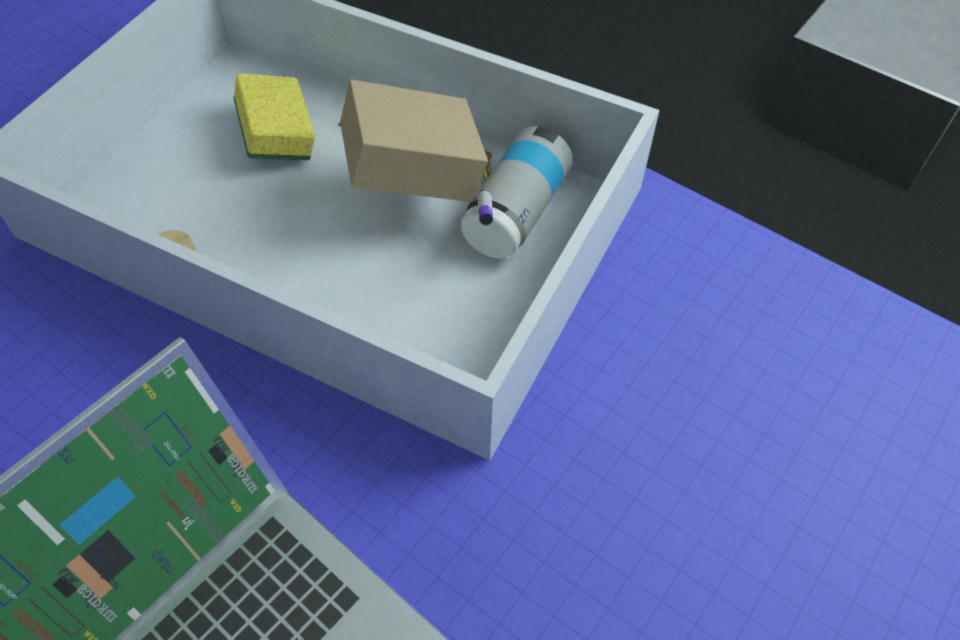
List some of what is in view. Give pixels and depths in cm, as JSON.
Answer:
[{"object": "jar", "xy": [518, 191], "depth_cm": 91.4}, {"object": "sponge", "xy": [273, 117], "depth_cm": 99.7}]

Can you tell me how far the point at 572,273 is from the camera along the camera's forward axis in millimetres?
828

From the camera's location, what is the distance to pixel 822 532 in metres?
0.778

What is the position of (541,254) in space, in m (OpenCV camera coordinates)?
(0.069, -0.073, 0.956)

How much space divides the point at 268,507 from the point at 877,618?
0.541 metres

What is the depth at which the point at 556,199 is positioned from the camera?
3.292 ft

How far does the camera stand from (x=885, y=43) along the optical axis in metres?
1.985

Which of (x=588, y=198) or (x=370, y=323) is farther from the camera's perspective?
(x=588, y=198)

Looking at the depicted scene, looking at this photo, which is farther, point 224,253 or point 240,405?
point 224,253

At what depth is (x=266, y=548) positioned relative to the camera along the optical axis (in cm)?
75.1

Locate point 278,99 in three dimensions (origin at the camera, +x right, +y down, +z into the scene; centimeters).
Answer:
(-24.1, -26.3, 102.1)

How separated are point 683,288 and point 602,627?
380 mm

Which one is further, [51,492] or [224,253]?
[224,253]

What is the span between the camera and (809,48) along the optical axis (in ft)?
6.558

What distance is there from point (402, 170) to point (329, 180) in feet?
0.585

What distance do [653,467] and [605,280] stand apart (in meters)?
0.225

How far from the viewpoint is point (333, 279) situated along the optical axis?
0.932 meters

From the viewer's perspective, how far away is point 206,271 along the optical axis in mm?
794
